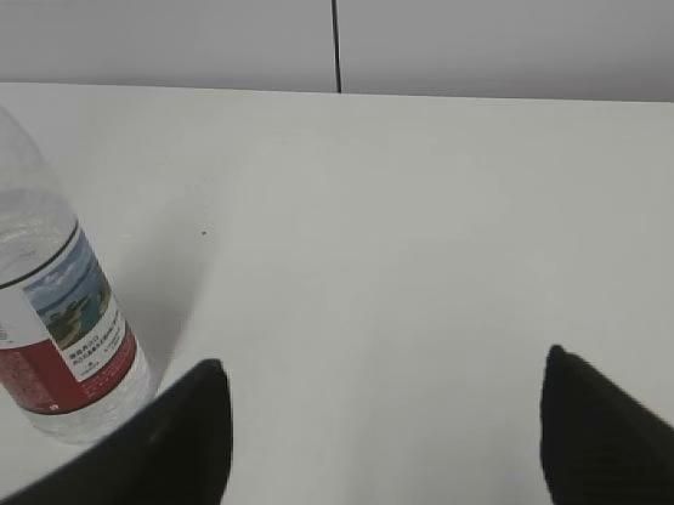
How far the fingers are from the bottle near (55, 329) (cm)? Answer in a sentence.
Answer:
Right now, the bottle near (55, 329) is 20.5 cm from the gripper tips.
